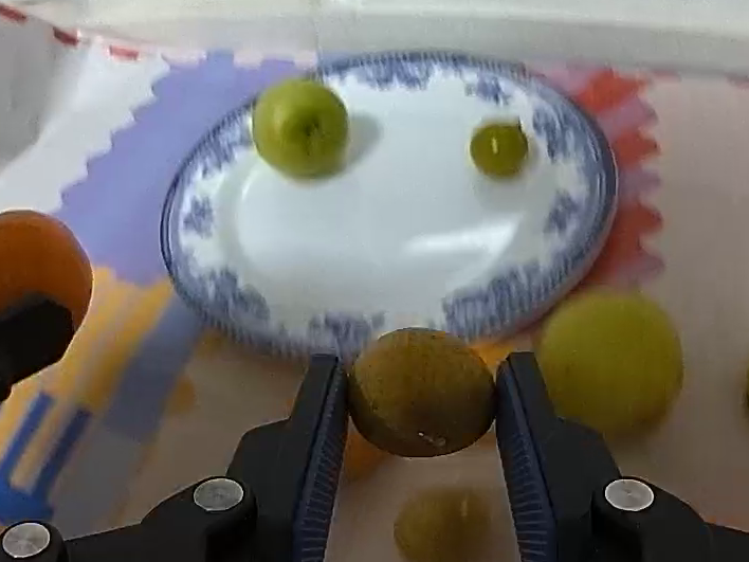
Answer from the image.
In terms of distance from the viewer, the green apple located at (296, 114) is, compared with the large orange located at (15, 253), farther.
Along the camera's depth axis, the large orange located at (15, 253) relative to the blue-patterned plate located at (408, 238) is closer.
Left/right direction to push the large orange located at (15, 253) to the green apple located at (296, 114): right.
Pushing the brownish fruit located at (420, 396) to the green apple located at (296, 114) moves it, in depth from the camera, farther
